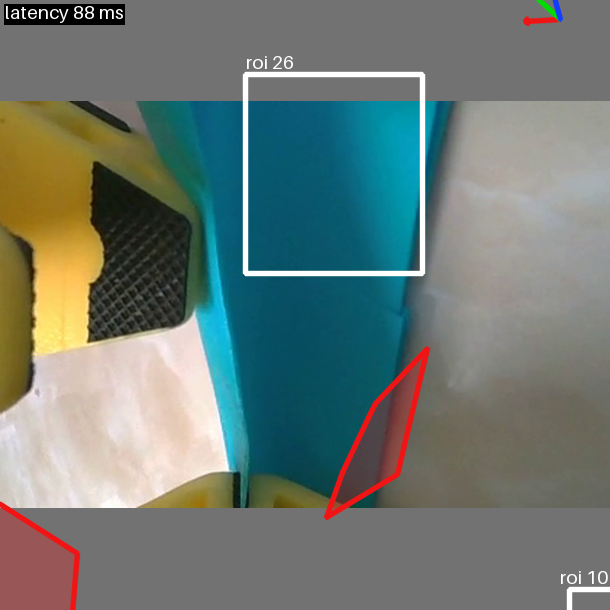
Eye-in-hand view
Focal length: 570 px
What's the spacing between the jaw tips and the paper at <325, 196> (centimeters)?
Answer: The paper at <325, 196> is located 5.2 cm from the end effector's fingertips.
